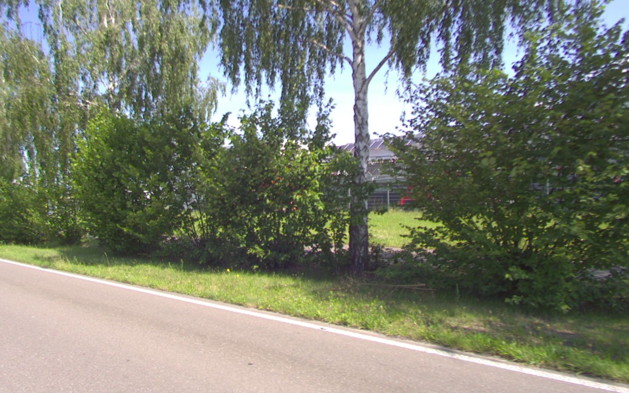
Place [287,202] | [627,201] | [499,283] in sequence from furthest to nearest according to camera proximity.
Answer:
[287,202]
[499,283]
[627,201]

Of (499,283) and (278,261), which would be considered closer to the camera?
(499,283)

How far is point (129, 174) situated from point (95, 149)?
84.9 inches

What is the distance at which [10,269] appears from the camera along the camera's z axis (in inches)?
412

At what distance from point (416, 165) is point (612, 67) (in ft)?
10.7

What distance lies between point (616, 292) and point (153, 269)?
844cm

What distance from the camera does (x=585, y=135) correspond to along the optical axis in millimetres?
6092

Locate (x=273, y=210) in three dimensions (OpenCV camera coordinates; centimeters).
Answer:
(-90, 30, 941)

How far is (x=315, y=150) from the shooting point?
9066 mm

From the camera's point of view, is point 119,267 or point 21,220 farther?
point 21,220

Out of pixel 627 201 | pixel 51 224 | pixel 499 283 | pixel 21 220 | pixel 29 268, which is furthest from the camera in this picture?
pixel 21 220

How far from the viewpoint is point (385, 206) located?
8697 millimetres

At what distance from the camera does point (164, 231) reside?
10.3 meters

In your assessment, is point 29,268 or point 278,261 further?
point 29,268

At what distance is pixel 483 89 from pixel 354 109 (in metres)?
3.33

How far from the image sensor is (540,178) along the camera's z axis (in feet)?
20.9

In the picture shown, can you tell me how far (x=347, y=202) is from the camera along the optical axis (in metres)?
8.81

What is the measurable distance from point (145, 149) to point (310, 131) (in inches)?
202

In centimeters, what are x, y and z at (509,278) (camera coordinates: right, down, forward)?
(288, 119, 680)

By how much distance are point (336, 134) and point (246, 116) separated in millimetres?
2060

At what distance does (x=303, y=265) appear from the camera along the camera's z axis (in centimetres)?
1022

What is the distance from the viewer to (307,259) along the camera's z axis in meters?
9.47

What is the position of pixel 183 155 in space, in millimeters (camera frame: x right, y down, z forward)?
(-3241, -982, 10527)
